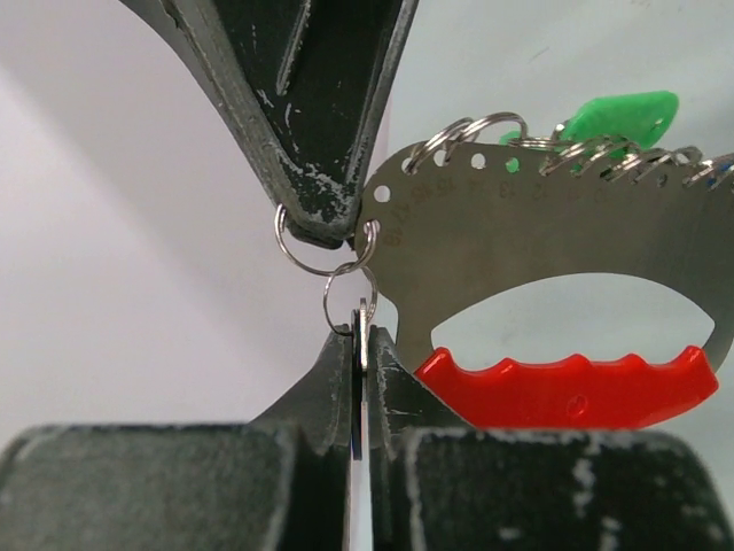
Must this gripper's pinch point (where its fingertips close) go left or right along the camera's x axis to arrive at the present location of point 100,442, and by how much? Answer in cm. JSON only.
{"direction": "left", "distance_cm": 1.8}

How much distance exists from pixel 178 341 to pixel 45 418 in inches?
6.25

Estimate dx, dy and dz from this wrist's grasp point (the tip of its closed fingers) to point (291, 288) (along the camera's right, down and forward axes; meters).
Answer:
(-0.105, -0.001, 0.546)

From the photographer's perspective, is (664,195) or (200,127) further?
(200,127)

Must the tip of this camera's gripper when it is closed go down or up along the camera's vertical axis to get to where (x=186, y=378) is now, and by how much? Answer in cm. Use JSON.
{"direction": "down", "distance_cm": 10.8}

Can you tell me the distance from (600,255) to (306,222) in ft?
0.290

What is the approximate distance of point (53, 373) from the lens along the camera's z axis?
545 mm

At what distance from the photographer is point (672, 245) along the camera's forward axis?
14.7 centimetres

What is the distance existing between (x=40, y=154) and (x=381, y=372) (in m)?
0.619

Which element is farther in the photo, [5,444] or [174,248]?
[174,248]

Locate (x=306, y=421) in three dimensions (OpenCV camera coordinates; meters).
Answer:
(-0.010, 0.023, 0.079)

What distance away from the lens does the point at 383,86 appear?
0.118 meters

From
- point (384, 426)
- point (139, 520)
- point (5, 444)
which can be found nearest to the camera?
point (139, 520)

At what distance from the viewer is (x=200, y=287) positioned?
2.081 feet

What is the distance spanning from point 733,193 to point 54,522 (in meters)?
0.179

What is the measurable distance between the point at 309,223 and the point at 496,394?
0.074 m

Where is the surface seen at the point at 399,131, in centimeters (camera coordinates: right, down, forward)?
(5.0, -22.3, 76.5)

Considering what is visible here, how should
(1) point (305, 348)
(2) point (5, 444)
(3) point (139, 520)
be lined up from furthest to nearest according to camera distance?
1. (1) point (305, 348)
2. (2) point (5, 444)
3. (3) point (139, 520)

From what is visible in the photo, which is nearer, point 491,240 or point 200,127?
point 491,240

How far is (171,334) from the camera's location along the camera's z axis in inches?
24.03

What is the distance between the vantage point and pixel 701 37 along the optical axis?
1.238 feet

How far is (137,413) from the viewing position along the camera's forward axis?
58.0cm

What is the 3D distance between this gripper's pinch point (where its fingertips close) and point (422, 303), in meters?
0.024

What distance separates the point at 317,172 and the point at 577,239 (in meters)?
0.078

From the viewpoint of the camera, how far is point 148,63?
25.23 inches

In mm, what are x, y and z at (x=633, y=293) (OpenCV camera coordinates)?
(213, 14, 391)

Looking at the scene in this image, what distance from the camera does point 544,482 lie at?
3.2cm
